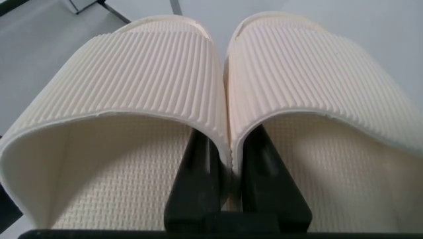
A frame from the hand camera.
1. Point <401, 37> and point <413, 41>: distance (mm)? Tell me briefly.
~18mm
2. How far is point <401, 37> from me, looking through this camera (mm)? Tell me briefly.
Estimated at 372mm.
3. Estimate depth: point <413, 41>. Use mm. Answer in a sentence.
Its depth is about 364mm.
